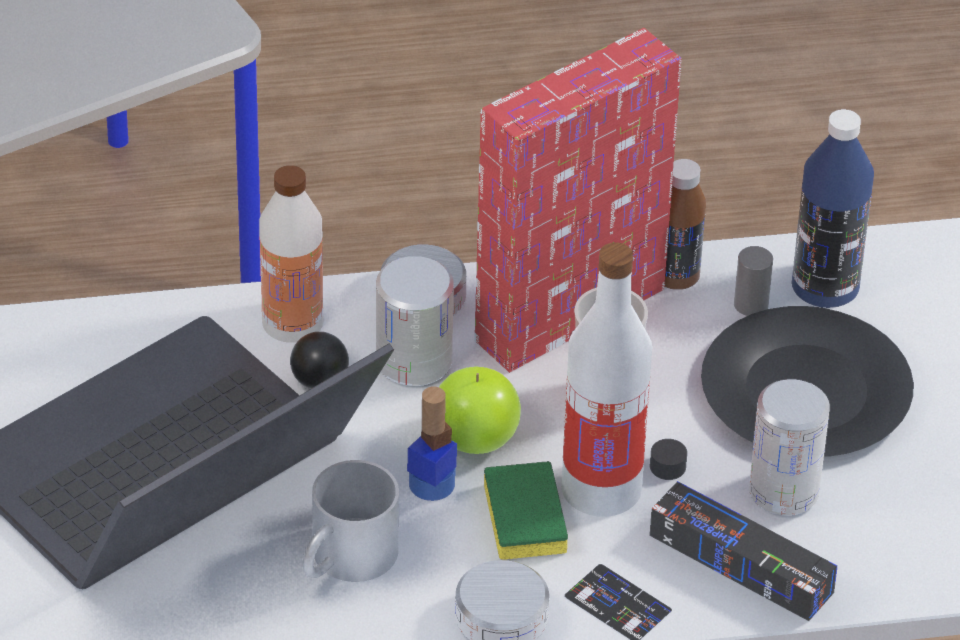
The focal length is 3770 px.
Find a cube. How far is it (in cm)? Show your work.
Location: (431, 461)
Edge pixels: (407, 458), (456, 466)
Span in the image = √((456 − 407)² + (466 − 458)²) = 50 px
Actual span ≈ 4.7 cm
Depth = focal length × actual span ÷ span in the image = 3770 × 4.7 ÷ 50 = 354.4 cm
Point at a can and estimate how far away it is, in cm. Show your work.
Location: (501, 602)
Edge pixels: (455, 600), (548, 600)
Span in the image = 548 − 455 = 93 px
Actual span ≈ 8.4 cm
Depth = focal length × actual span ÷ span in the image = 3770 × 8.4 ÷ 93 = 340.5 cm
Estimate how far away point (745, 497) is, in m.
3.54
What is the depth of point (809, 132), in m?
5.21
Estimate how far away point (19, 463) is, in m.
3.54
